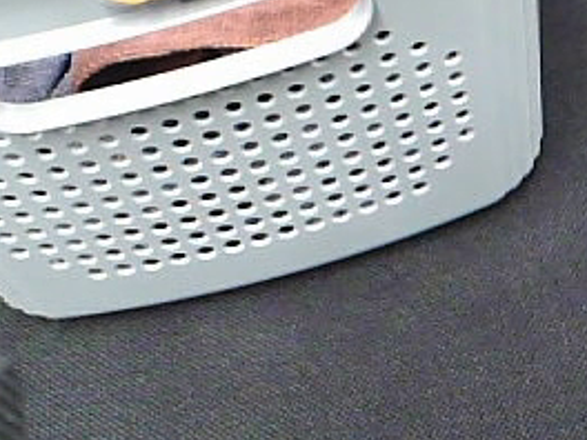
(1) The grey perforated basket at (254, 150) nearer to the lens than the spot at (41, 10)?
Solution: no
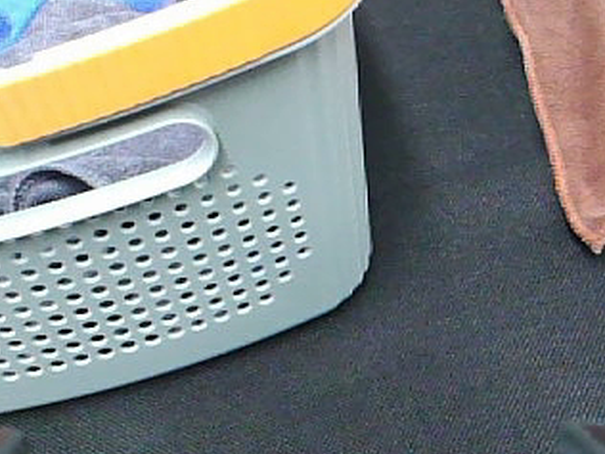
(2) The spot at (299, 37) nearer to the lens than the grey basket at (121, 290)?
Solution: yes
